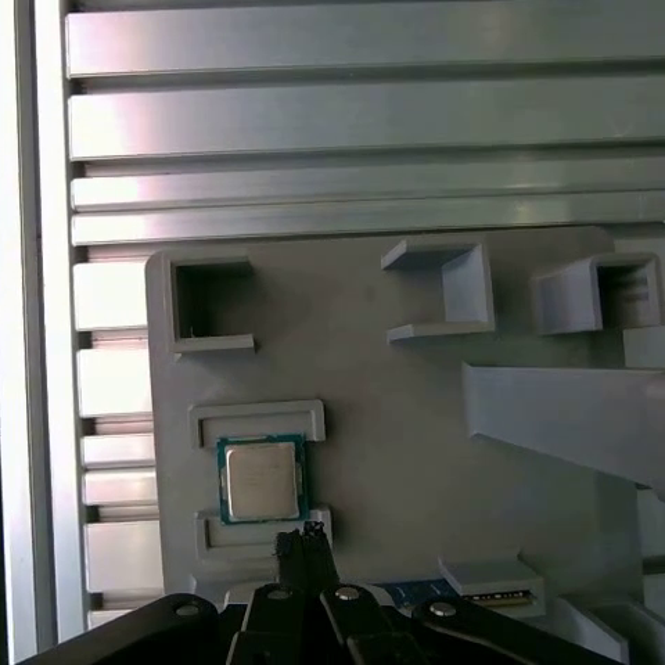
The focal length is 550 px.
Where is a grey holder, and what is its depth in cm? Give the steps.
Pixel: (592, 308)
Edge pixels: (595, 256), (600, 329)
Size in the image = sqrt((600 - 595)**2 + (329 - 256)**2) = 73 px
Physical size ~ 2.9 cm
Depth = focal length * physical size / size in the image = 550 * 2.9 / 73 = 21.8 cm
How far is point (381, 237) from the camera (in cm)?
25.1
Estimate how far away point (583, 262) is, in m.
0.22
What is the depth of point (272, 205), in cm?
25.6
